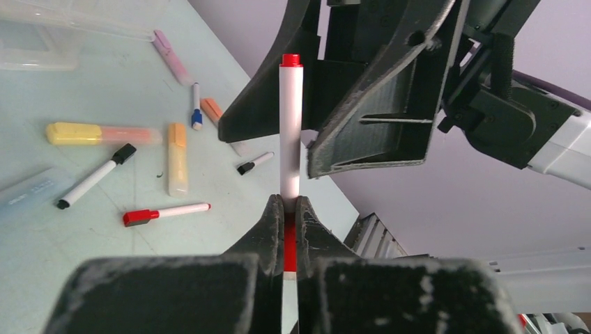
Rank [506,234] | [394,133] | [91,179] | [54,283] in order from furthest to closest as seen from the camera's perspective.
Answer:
[506,234] → [91,179] → [54,283] → [394,133]

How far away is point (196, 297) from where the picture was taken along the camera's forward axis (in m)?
0.03

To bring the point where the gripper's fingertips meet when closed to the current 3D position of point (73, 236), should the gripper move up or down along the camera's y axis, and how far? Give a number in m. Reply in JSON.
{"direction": "down", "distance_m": 0.044}

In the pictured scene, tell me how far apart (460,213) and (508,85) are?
1.606ft

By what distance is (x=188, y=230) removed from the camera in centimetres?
35.1

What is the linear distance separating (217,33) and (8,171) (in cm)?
58.6

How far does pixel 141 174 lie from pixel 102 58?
0.635 feet

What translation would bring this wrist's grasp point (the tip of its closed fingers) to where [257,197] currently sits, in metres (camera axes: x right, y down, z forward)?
(-0.060, 0.029, 0.319)

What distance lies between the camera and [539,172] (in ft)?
0.80

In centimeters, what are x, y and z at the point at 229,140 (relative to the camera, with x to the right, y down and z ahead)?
(-3.8, -1.6, 16.7)

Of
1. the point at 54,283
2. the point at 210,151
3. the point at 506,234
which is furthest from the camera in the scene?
the point at 506,234

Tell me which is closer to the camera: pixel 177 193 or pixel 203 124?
pixel 177 193

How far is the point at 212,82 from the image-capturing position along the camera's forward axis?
0.57 m

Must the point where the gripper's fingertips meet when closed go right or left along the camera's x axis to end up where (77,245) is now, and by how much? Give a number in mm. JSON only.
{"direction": "left", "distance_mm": 194}

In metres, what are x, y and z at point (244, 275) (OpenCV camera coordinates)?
(-0.006, 0.013, 0.035)

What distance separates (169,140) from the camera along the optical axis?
0.40 meters

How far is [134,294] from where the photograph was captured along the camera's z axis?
0.103ft

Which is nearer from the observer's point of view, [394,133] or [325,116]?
[394,133]

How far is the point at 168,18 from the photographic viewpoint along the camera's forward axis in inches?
23.25

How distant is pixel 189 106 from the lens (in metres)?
0.48

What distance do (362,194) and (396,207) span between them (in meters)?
0.08

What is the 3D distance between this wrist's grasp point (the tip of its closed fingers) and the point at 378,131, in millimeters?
56

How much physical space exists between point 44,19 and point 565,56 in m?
0.70

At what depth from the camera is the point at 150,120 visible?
40.7cm

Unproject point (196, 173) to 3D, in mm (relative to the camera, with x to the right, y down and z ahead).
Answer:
(-138, 8, 408)

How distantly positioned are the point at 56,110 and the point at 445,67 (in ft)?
1.25

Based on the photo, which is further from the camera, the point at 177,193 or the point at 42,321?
the point at 177,193
